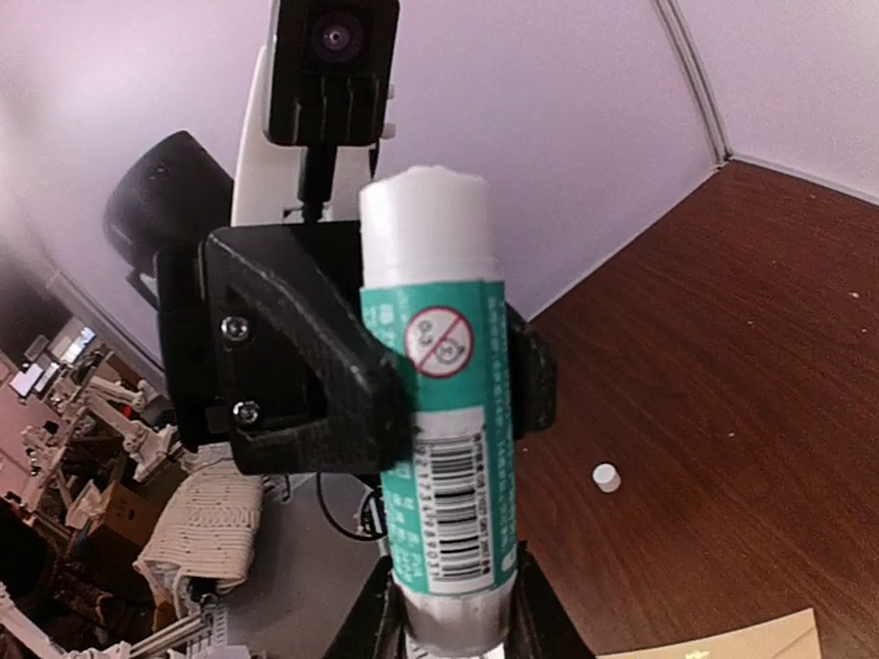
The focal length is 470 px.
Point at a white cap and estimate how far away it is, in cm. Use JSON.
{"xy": [426, 227], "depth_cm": 6.4}
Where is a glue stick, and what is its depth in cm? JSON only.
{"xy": [434, 308], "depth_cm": 6.3}
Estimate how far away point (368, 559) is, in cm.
55.2
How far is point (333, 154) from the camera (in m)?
0.133
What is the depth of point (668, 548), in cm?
36.6
